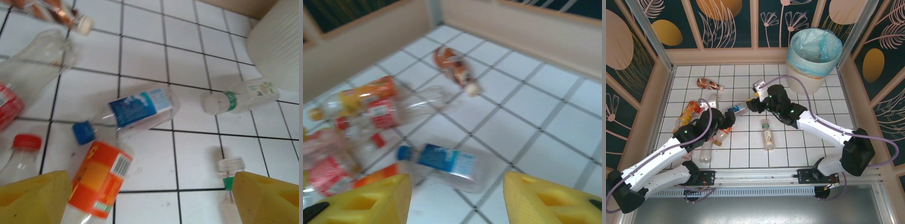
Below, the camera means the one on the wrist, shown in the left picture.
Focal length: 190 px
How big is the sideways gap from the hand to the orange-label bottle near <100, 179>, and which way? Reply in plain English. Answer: About 0.056 m left, I think.
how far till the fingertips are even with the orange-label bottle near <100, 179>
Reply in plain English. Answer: 0.084 m forward.
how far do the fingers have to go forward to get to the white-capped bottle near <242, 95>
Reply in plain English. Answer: 0.263 m from the fingertips.
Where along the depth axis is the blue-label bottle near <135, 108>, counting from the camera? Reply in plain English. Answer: The depth is 0.261 m.
